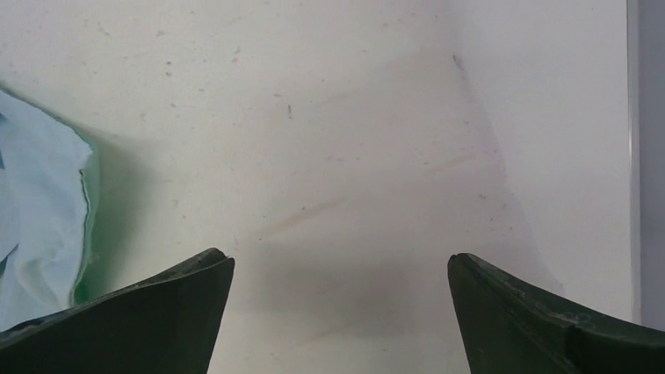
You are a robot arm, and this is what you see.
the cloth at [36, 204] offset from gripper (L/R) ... Left by 15.1 cm.
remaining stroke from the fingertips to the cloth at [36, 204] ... 3.9 cm.
